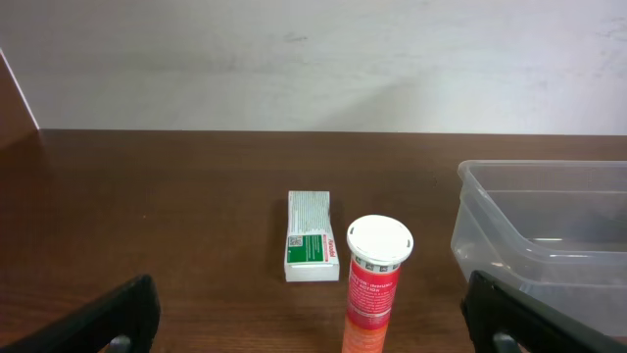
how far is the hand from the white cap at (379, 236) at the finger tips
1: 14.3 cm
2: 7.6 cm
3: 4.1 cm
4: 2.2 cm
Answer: 2
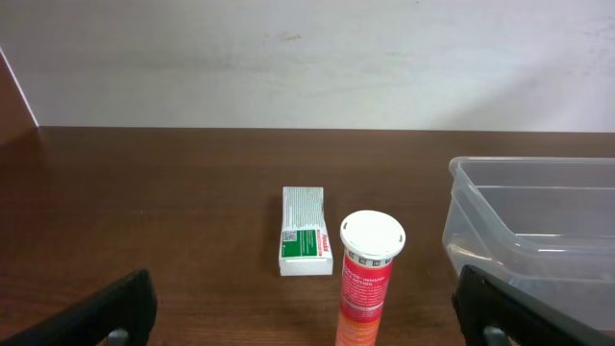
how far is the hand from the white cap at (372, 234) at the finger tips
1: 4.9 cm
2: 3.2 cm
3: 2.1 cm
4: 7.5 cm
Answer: 4
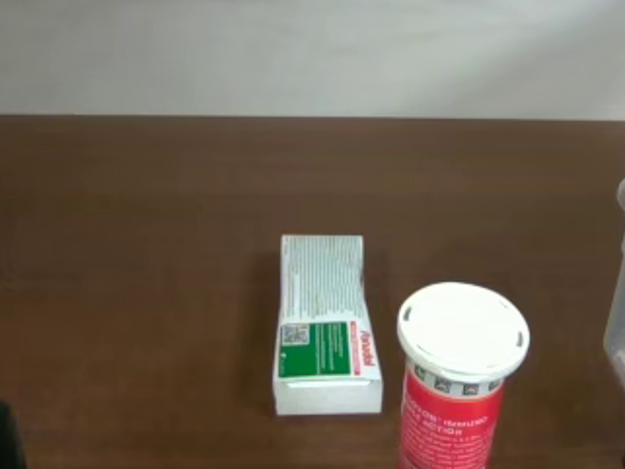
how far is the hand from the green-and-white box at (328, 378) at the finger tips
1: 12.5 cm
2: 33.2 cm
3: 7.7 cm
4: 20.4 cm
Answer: 4
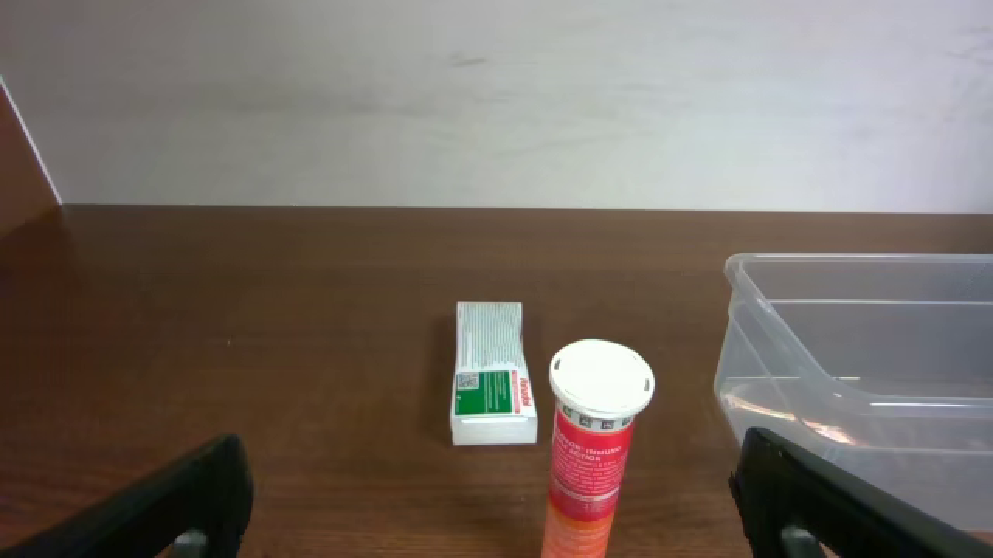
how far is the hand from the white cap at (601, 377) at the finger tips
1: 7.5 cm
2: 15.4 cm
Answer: 1
